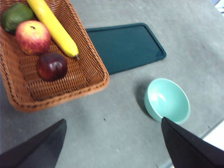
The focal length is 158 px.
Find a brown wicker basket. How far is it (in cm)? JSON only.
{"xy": [89, 75], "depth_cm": 39.0}
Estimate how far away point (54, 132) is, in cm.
10.0
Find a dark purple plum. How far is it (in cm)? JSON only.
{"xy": [51, 66], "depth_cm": 31.9}
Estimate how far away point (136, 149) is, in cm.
36.7
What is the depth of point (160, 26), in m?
0.630
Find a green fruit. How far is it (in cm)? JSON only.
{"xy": [16, 16], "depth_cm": 35.1}
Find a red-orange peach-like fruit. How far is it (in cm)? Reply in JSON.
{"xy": [33, 36], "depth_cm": 32.7}
